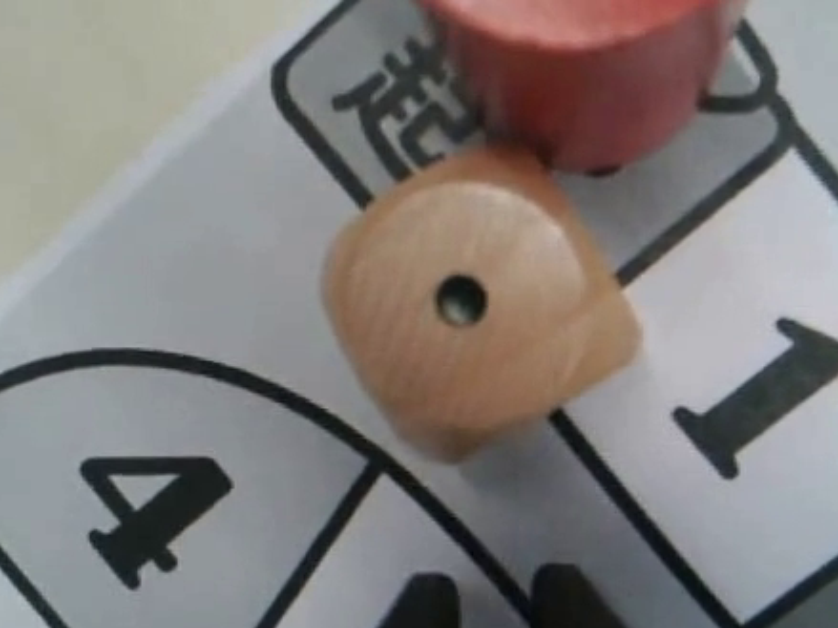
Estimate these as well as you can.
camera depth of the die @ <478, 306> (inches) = 4
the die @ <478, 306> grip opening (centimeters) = 3
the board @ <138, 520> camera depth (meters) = 0.14
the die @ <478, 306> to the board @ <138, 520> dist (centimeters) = 7
